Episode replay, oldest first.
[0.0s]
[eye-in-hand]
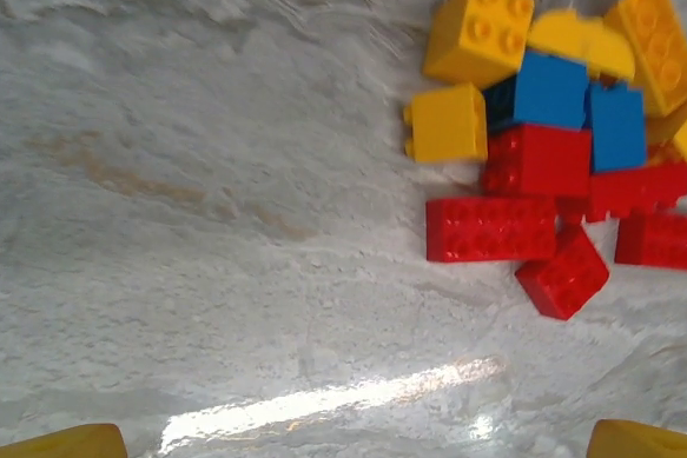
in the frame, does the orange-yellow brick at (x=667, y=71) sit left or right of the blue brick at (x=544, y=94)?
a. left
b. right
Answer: b.
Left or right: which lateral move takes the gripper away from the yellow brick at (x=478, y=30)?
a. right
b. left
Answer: b.
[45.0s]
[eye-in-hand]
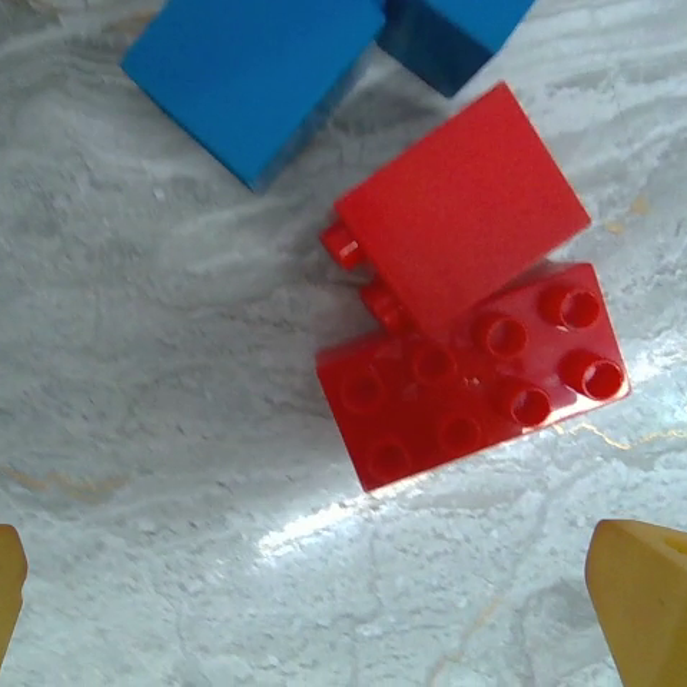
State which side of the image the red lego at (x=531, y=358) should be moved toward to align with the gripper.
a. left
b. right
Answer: a.
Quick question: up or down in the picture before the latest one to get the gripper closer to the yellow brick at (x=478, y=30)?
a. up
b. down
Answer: a.
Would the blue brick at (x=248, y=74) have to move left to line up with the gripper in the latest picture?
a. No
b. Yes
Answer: a.
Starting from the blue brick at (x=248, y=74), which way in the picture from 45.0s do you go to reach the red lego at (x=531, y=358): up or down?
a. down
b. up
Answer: a.
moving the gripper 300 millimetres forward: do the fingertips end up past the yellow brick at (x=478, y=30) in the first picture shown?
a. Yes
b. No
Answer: a.
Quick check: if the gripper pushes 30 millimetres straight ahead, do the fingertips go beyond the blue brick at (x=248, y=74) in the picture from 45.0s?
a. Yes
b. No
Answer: b.
